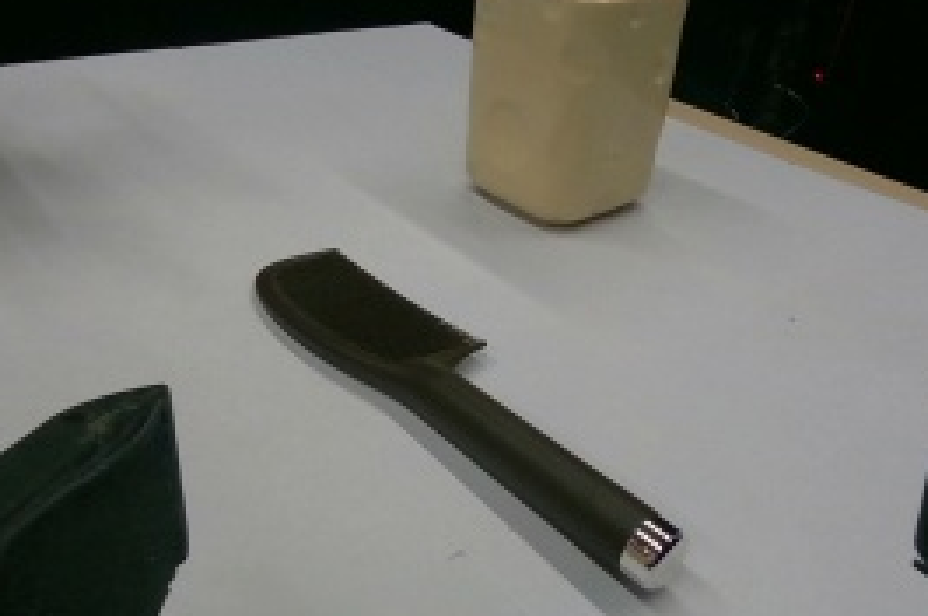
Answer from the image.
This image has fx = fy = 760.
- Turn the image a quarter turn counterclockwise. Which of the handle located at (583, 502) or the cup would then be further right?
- the handle
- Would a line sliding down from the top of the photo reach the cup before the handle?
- yes
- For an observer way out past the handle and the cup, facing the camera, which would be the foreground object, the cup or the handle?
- the cup
